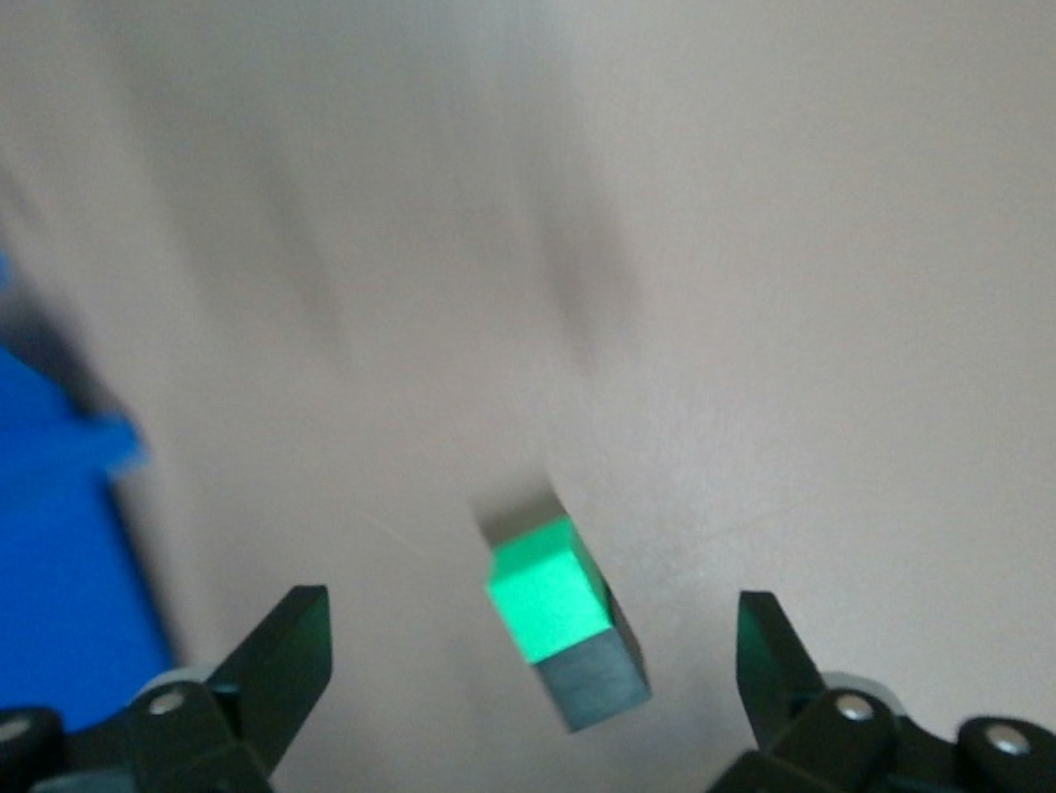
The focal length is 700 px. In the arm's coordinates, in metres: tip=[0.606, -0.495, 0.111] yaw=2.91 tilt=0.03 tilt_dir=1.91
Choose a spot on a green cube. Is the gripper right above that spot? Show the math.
Green cube: at (546, 588)
Going straight down, the gripper lands at: (549, 488)
Error right in the picture ≈ -0.001 m
Error up in the picture ≈ -0.028 m
Picture right, in the arm's axes = (cos(yaw), sin(yaw)) = (cos(2.91), sin(2.91)) = (-0.973, 0.230)
Picture up, in the arm's axes = (-sin(yaw), cos(yaw)) = (-0.230, -0.973)
Move = error right × picture right + error up × picture up = -0.001 × (-0.973, 0.230) + (-0.028) × (-0.230, -0.973) = (0.007, 0.027) m
New position = tip + move = (0.606, -0.495) + (0.007, 0.027) = (0.613, -0.468) m
Length of the move = √(0.007² + 0.027²) = 0.028 m
Lined up (within 0.02 m)? 0.028 ≥ 0.02, so no
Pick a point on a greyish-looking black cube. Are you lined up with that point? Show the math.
Greyish-looking black cube: at (598, 673)
Going straight down, the gripper lands at: (549, 488)
Error right in the picture ≈ 0.019 m
Error up in the picture ≈ -0.073 m
Picture right, in the arm's axes = (cos(yaw), sin(yaw)) = (cos(2.91), sin(2.91)) = (-0.973, 0.230)
Picture up, in the arm's axes = (-sin(yaw), cos(yaw)) = (-0.230, -0.973)
Move = error right × picture right + error up × picture up = 0.019 × (-0.973, 0.230) + (-0.073) × (-0.230, -0.973) = (-0.002, 0.075) m
New position = tip + move = (0.606, -0.495) + (-0.002, 0.075) = (0.604, -0.420) m
Length of the move = √((-0.002)² + 0.075²) = 0.075 m
Lined up (within 0.02 m)? 0.075 ≥ 0.02, so no
